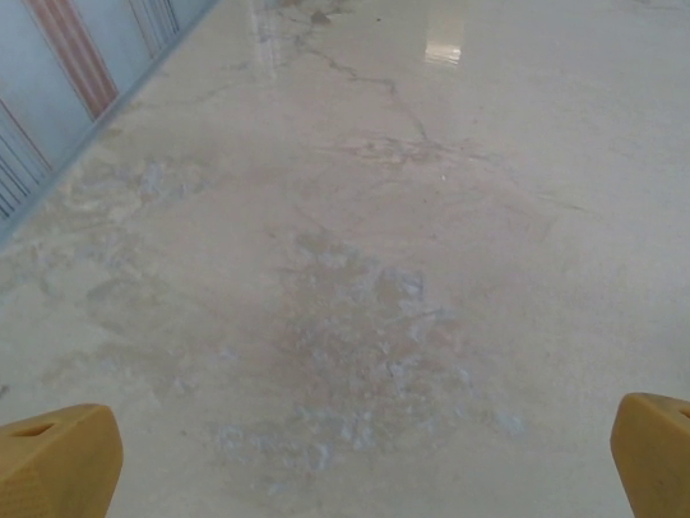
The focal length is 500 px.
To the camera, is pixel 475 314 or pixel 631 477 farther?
pixel 475 314

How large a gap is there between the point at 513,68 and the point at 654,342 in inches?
8.45

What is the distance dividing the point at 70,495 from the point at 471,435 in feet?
0.547

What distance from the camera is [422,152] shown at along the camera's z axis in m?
0.306

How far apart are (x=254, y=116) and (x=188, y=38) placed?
112mm

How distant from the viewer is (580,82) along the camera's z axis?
0.339 m

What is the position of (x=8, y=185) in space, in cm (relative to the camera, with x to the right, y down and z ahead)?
(-23.1, -5.1, 34.2)

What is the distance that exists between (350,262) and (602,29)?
0.290m

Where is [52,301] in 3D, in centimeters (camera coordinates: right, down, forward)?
(-14.8, 2.2, 25.5)

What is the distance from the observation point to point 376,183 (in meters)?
0.293

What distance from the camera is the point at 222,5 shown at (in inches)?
15.98

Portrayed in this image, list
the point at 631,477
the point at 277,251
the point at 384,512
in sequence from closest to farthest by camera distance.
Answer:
the point at 631,477, the point at 384,512, the point at 277,251

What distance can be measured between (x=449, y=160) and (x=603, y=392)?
154mm

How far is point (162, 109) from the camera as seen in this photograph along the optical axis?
0.335 meters

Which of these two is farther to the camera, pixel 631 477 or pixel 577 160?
pixel 577 160

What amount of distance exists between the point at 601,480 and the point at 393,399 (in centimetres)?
9.0

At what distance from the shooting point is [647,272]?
0.831ft

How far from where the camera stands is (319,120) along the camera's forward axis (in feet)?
1.064

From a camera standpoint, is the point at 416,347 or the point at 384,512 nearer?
the point at 384,512

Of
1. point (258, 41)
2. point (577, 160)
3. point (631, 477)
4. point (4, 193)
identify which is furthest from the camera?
point (258, 41)

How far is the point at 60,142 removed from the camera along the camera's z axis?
0.375 metres

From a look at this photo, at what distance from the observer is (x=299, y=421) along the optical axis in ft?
0.716

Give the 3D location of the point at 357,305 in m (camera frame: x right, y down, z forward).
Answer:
(0.006, 0.023, 0.248)
